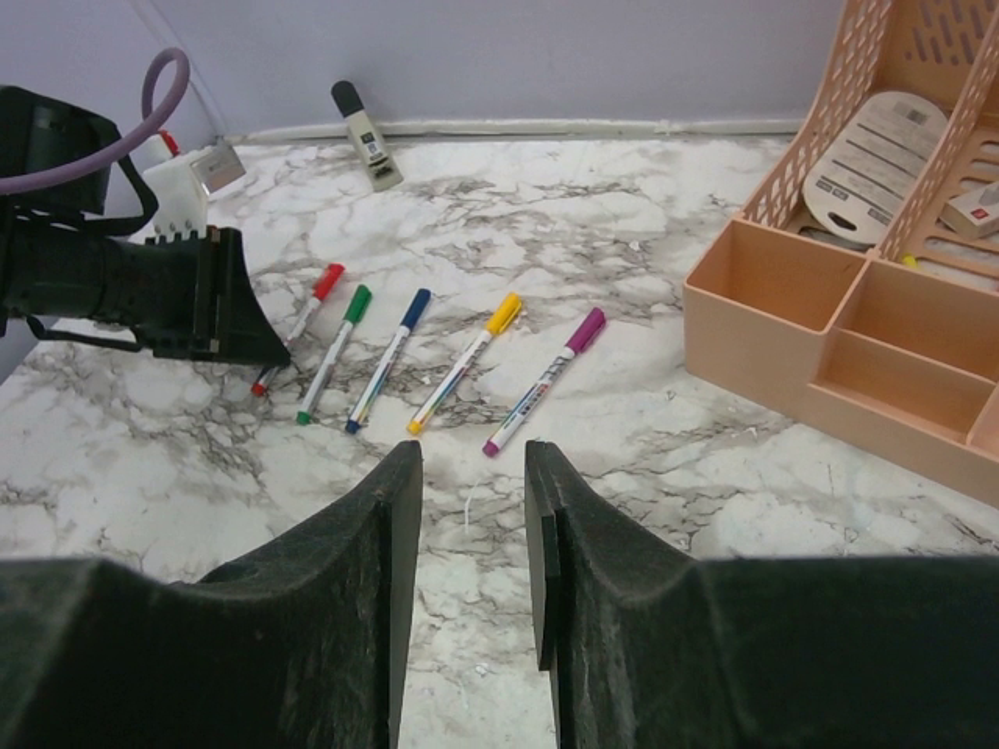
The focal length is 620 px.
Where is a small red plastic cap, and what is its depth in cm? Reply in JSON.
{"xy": [334, 269], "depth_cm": 56.8}
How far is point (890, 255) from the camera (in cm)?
39.2
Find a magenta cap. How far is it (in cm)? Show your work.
Position in the image: (595, 323)
Opposite edges: (573, 350), (601, 313)
Size in the image = √((601 - 573)² + (350 - 313)²) = 46 px
Real size ≈ 3.7 cm
Depth = focal length × real size / size in the image = 620 × 3.7 / 46 = 49.9 cm
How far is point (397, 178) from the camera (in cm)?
64.7
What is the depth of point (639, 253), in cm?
50.6
